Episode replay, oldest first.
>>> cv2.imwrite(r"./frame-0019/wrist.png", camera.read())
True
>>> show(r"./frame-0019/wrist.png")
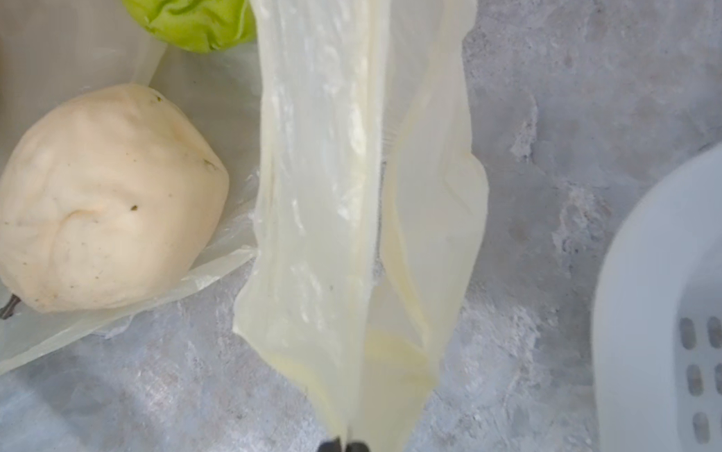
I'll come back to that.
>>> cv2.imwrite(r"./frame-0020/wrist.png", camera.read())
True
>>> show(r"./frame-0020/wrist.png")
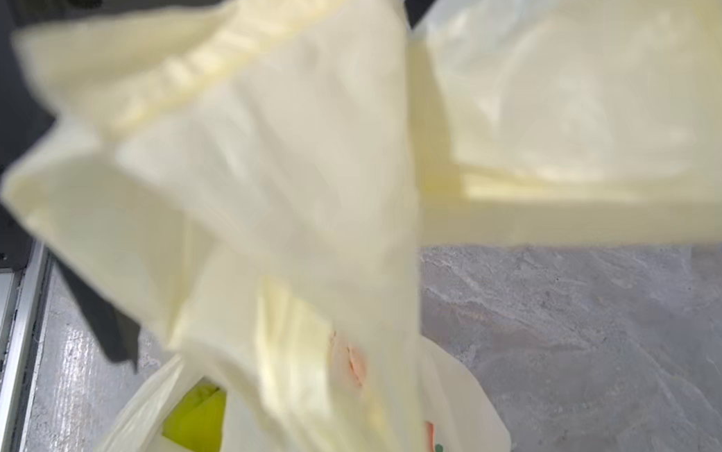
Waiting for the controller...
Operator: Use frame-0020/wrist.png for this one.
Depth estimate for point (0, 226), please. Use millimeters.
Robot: It's 405 millimeters away.
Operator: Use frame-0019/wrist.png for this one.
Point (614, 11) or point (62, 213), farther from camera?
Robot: It would be point (614, 11).
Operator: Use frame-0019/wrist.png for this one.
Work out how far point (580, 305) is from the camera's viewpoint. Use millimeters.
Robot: It's 193 millimeters away.
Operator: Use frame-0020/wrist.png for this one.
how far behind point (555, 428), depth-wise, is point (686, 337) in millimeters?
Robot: Close to 66 millimeters.
